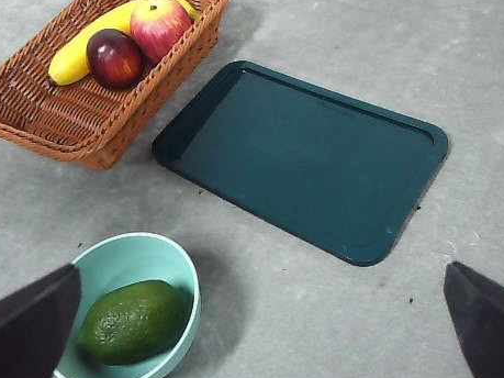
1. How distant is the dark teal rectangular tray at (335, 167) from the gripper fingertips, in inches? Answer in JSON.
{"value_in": 13.9}
